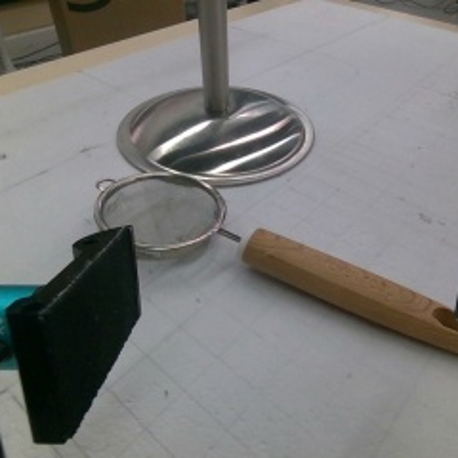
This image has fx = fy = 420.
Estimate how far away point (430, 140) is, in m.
0.33
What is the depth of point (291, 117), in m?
0.33
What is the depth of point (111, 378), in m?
0.17
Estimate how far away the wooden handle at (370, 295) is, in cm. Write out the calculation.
Actual size ≈ 1.9 cm
Edge pixels: (362, 315), (379, 277)
Apparent size = sqrt((379 - 362)^2 + (315 - 277)^2) = 42 px
Depth = focal length * actual size / apparent size = 420 * 1.9 / 42 = 19.0 cm
